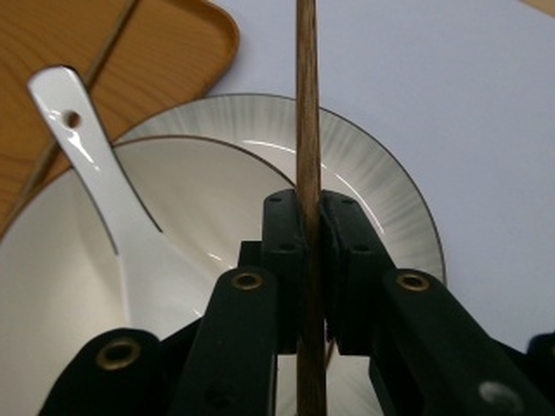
Prompt: Work out which of pixel x=65, y=234 and pixel x=536, y=247 is closer to the camera.
A. pixel x=536, y=247 B. pixel x=65, y=234
Response: B

Prompt: pixel x=203, y=108 or pixel x=484, y=125 nearer to camera
A. pixel x=203, y=108 B. pixel x=484, y=125
Response: A

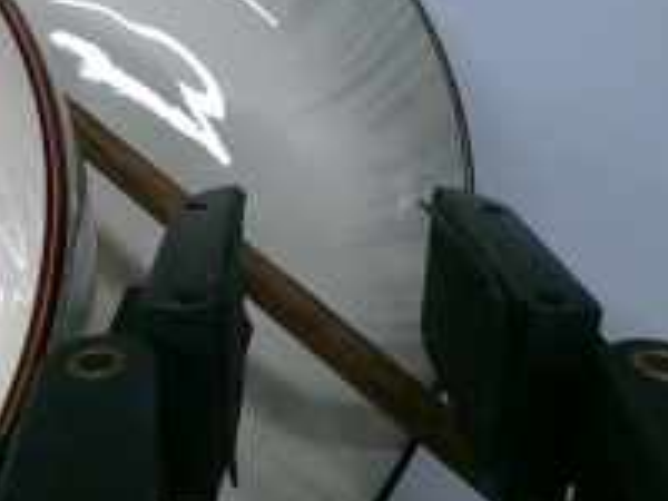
Prompt: Work out which of pixel x=556, y=479 and pixel x=95, y=135 is closer to the camera.
A. pixel x=95, y=135 B. pixel x=556, y=479
Response: B

Prompt: pixel x=405, y=245 or pixel x=556, y=415 nearer to camera
A. pixel x=405, y=245 B. pixel x=556, y=415
Response: B

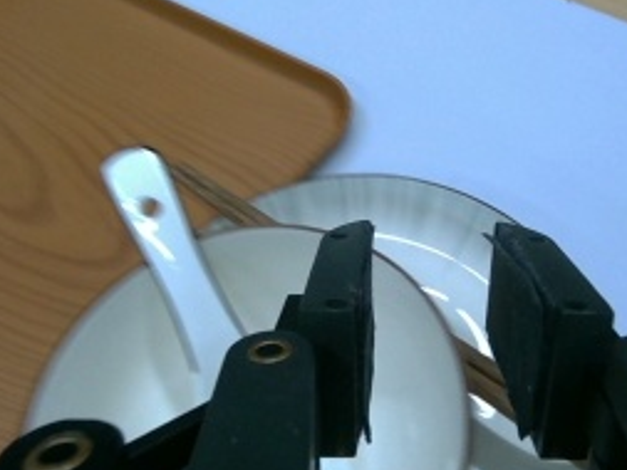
Prompt: Work out which of pixel x=157, y=320 and pixel x=496, y=186 is closer to the camera.
A. pixel x=157, y=320 B. pixel x=496, y=186
Response: A

Prompt: pixel x=43, y=11 or pixel x=216, y=82 nearer to camera
A. pixel x=216, y=82 B. pixel x=43, y=11
Response: A

